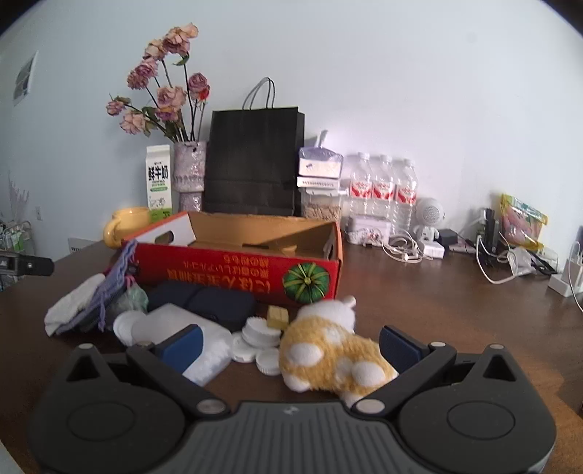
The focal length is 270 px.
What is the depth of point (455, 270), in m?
0.518
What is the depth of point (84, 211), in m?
0.983
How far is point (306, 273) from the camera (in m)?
0.332
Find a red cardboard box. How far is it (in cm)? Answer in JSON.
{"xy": [288, 260], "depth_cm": 32.9}
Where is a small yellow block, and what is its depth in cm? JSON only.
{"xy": [278, 318], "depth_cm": 27.6}
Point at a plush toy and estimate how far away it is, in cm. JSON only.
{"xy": [323, 354], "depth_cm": 20.1}
